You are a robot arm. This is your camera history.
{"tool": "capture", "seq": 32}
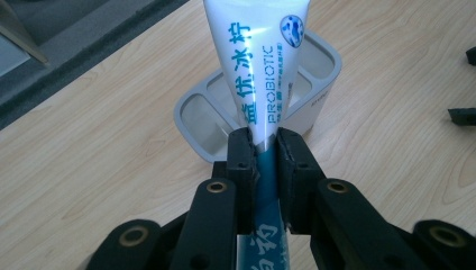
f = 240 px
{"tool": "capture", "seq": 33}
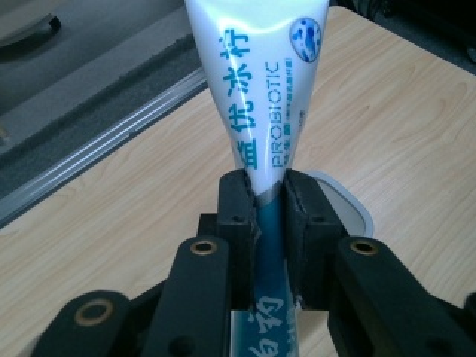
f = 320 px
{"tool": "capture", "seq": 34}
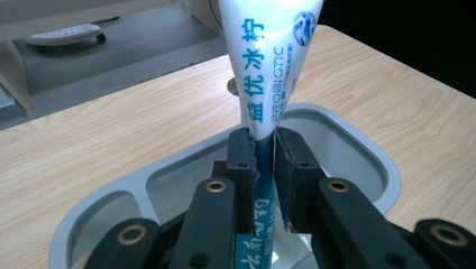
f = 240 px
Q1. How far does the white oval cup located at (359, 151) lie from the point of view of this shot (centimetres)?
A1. around 13.4 cm

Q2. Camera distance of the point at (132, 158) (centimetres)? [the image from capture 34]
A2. around 25.7 cm

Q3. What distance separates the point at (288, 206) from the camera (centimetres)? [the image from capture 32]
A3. around 8.2 cm

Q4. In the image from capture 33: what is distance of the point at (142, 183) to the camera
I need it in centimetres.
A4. around 40.8 cm

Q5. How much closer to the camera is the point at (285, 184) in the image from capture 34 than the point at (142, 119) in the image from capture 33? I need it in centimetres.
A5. 117.3 cm

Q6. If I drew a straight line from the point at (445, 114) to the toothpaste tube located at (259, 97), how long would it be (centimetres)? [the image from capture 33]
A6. around 40.9 cm

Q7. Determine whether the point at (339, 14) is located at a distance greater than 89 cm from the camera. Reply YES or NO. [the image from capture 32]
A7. NO

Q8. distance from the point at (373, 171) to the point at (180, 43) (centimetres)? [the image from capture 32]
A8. around 33.0 cm

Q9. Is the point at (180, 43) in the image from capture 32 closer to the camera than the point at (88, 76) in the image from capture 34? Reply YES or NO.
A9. YES

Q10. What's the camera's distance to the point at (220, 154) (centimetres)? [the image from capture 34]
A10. around 13.3 cm

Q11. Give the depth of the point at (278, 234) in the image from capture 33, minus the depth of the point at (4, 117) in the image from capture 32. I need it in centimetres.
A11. -105.1 cm

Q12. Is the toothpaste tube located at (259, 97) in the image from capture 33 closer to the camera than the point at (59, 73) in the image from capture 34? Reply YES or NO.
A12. YES

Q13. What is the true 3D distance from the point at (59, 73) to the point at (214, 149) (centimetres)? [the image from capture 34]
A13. around 163.3 cm

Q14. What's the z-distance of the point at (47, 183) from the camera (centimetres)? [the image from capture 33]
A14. around 118.6 cm

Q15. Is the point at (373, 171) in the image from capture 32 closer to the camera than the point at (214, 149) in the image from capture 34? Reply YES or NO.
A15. NO

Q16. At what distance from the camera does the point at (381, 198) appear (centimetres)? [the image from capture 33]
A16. around 36.3 cm

